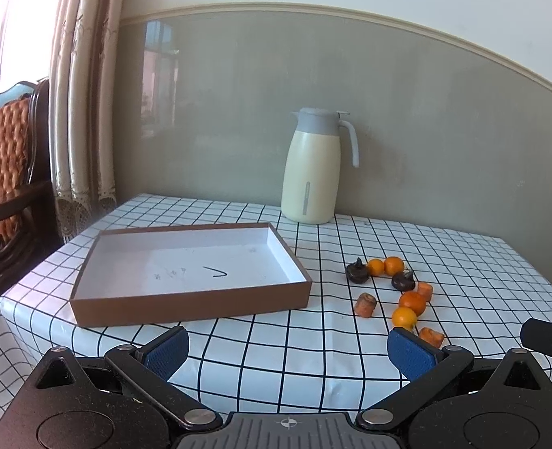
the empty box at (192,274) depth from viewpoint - 18.7 inches.
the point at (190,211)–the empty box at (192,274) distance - 11.9 inches.
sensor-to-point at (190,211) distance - 29.3 inches.
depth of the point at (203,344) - 13.3 inches.
